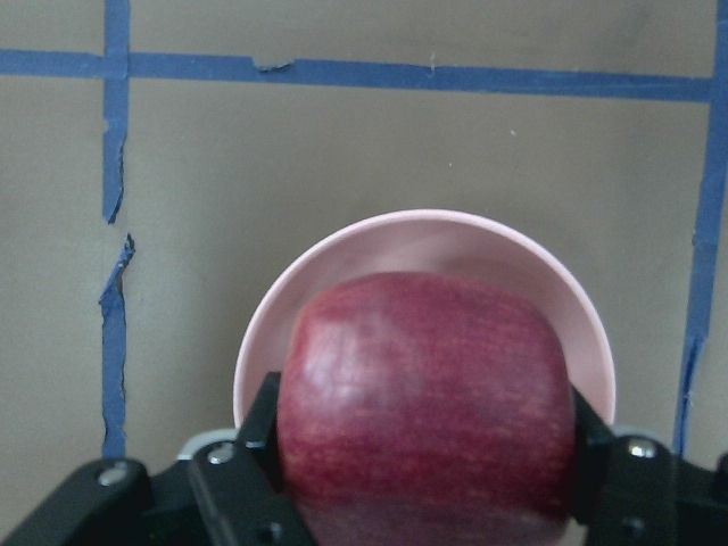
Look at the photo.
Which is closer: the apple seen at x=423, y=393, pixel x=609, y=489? pixel x=609, y=489
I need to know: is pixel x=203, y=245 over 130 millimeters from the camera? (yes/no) yes
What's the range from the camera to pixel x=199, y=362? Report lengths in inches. ~8.7 inches
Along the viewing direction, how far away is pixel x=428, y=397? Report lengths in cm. ~11.6 centimeters
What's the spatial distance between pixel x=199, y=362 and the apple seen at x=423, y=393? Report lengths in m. ~0.136 meters
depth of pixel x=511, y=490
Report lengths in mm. ~115 millimeters
